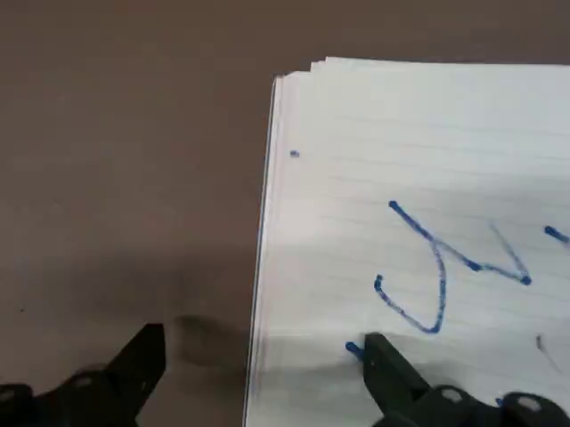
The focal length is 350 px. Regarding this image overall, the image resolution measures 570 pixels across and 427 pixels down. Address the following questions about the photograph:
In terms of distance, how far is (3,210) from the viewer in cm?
17.3

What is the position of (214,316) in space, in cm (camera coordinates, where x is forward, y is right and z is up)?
(15.6, -3.3, -4.4)

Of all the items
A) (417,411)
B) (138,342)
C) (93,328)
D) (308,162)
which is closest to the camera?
(417,411)

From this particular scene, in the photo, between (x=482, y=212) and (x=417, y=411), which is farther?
(x=482, y=212)

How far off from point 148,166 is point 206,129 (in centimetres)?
3.3

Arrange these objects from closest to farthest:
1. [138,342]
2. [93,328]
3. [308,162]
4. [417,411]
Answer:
[417,411] < [138,342] < [308,162] < [93,328]

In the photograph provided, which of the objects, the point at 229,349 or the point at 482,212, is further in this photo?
the point at 229,349

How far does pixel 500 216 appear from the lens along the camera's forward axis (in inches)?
5.08

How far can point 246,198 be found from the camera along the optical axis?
15.2cm

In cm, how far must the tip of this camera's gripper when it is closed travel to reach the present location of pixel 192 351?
3.7

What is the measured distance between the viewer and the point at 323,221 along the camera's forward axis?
0.142 meters

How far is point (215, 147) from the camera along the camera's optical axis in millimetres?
154

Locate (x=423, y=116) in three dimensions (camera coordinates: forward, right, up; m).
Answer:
(0.134, 0.053, 0.040)

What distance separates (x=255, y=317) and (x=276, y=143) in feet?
0.248

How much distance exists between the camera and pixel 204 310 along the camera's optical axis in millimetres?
157

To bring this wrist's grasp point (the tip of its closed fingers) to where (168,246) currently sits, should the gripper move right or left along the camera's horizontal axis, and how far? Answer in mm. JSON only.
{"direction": "left", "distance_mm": 46}

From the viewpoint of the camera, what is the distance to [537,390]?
0.420ft

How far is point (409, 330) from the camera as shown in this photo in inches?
5.37

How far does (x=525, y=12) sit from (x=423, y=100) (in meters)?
0.051

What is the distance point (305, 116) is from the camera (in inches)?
5.64

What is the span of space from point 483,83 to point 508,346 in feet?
0.329

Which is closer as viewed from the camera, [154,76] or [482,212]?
[482,212]

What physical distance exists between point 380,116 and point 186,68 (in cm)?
8.9

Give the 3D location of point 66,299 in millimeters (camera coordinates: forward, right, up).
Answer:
(169, -108, -40)

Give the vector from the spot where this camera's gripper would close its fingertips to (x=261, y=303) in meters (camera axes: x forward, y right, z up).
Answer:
(-0.006, -0.003, 0.014)

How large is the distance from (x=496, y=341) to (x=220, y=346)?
11.3 cm

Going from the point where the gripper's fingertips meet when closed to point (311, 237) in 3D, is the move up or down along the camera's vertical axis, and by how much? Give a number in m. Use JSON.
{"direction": "up", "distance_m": 0.043}
